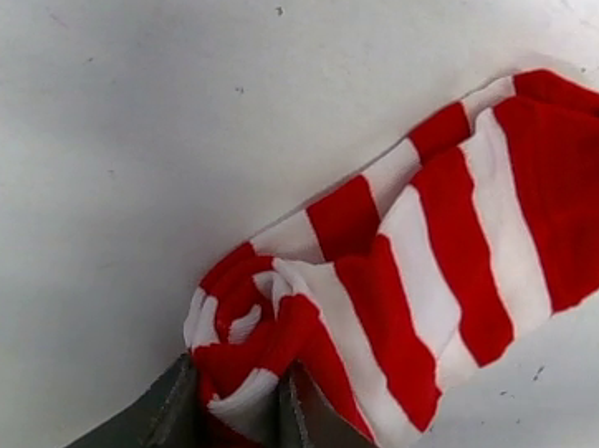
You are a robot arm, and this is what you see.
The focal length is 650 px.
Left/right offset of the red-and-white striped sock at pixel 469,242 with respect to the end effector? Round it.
right: 6 centimeters
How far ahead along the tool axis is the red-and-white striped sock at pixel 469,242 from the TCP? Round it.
3 centimeters
